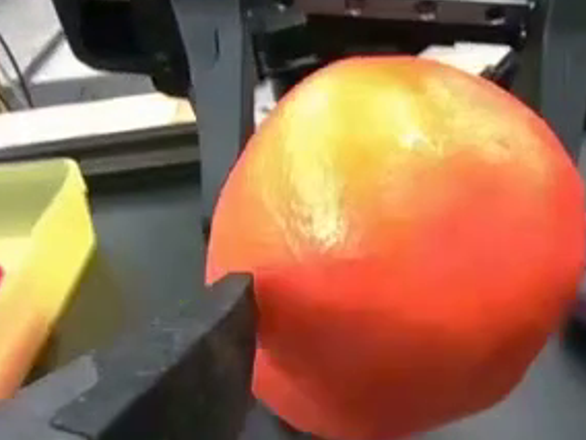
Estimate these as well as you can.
> How much distance lies between the surface at x=556, y=79 and the orange @ x=399, y=242, point to point in millimeters?
76 mm
> How far back from the surface at x=139, y=387 is the surface at x=281, y=180 along the optical axis in millimeters?
41 mm
> Which has more distance from the camera: the surface at x=547, y=112 or the orange @ x=399, y=242?
the surface at x=547, y=112
> What's the distance from my viewpoint to the surface at x=556, y=79 in millimeters?
151 mm
> What's the distance from my viewpoint to the surface at x=428, y=3 in millimeters?
177 mm
> Given the surface at x=267, y=418 and the surface at x=143, y=21, return the one closer to the camera.
the surface at x=143, y=21
> How far does the surface at x=281, y=180 sit from the surface at x=267, y=418 in millimeters?
301 mm
> In three-dimensional space, how far apart are the surface at x=547, y=112 and the surface at x=139, y=387 in millimeters?
115 mm
